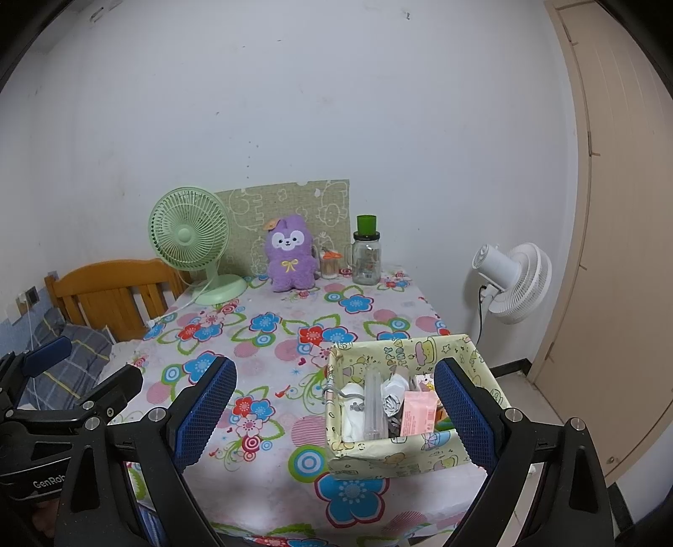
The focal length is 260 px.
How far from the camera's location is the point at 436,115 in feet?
2.13

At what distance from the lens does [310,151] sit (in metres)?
0.69

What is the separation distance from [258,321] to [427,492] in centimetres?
49.2

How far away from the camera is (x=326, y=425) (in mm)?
225

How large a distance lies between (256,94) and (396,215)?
1.939 ft

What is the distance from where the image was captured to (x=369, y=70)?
57.9cm

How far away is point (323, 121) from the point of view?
0.65 metres

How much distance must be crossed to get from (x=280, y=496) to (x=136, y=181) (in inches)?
38.14

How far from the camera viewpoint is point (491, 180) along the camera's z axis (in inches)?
29.38

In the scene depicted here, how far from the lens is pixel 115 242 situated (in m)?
0.72

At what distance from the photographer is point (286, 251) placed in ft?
2.29

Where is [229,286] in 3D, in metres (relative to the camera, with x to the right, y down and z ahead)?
(-0.308, -0.005, 0.713)

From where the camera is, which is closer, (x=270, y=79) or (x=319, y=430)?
(x=319, y=430)

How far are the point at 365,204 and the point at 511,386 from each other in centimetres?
128.3

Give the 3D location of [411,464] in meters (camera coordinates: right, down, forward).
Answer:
(0.080, 0.184, 0.216)

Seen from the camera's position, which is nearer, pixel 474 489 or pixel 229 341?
pixel 474 489

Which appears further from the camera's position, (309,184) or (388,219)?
(388,219)
